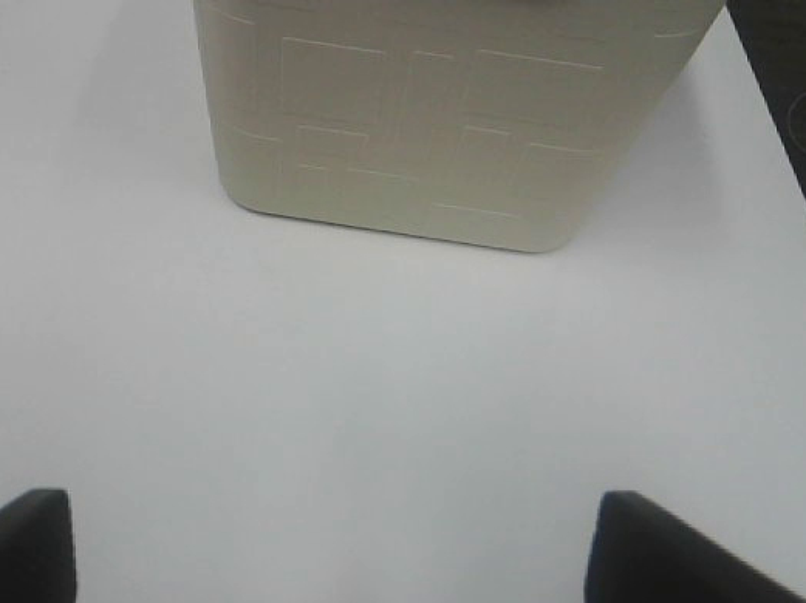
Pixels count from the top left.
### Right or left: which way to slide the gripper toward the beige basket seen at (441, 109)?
right

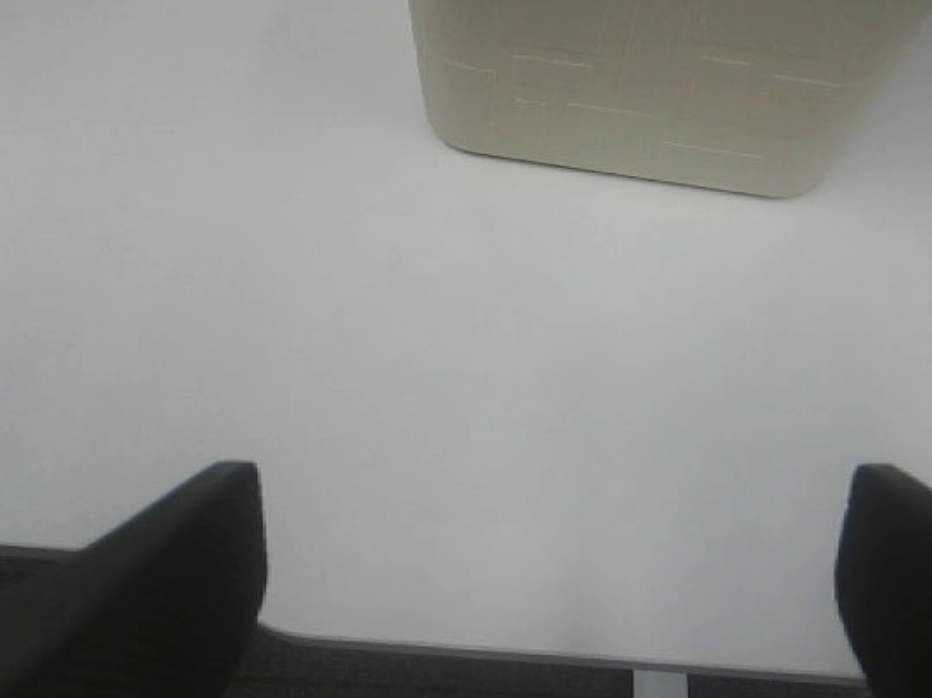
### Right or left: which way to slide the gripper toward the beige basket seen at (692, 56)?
right

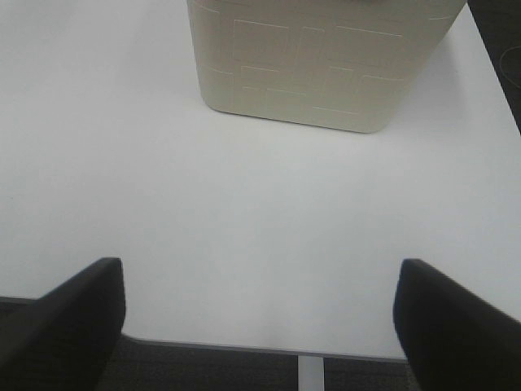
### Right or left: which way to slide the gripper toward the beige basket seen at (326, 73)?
right

